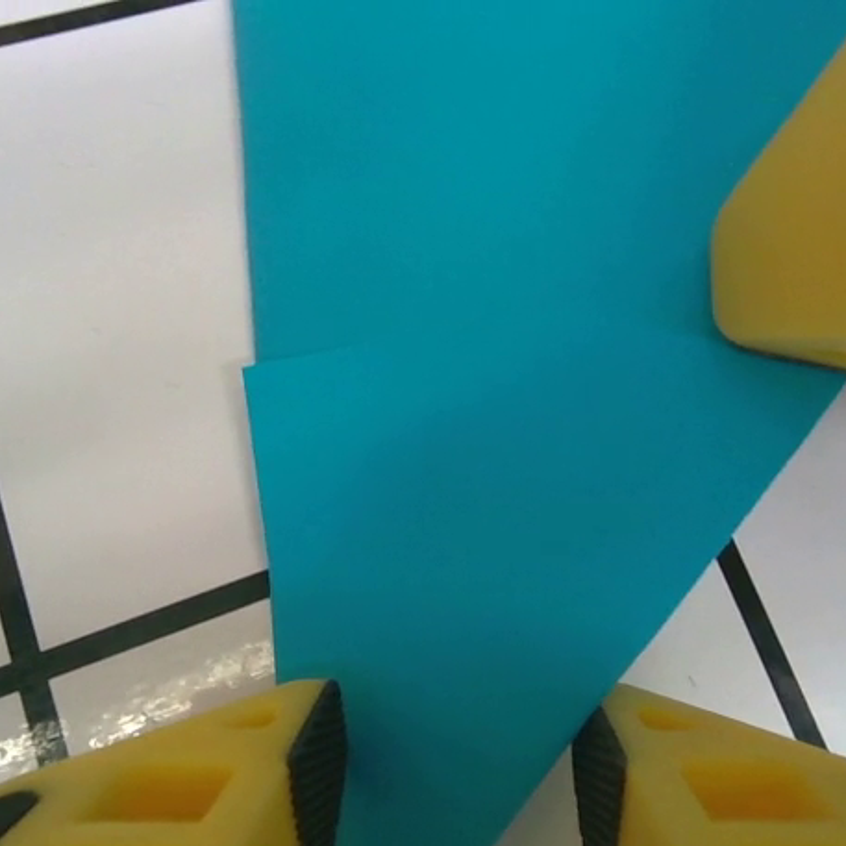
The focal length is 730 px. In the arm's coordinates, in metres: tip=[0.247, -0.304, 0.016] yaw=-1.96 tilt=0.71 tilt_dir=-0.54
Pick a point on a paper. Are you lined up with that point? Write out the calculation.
Paper: at (515, 439)
Where the gripper would land if lowered vertically: (453, 710)
Offset right in the image ≈ 0.009 m
Offset up in the image ≈ 0.038 m
Image right, in the arm's axes = (cos(yaw), sin(yaw)) = (cos(-1.96), sin(-1.96)) = (-0.379, -0.925)
Image up, in the arm's axes = (-sin(yaw), cos(yaw)) = (0.925, -0.379)
Move = offset right · image right + offset up · image up = 0.009 · (-0.379, -0.925) + 0.038 · (0.925, -0.379) = (0.032, -0.023) m
Target = tip + move = (0.247, -0.304) + (0.032, -0.023) = (0.279, -0.327) m
Length of the move = √(0.032² + (-0.023)²) = 0.039 m
Lined up (within 0.02 m)? 0.039 ≥ 0.02, so no
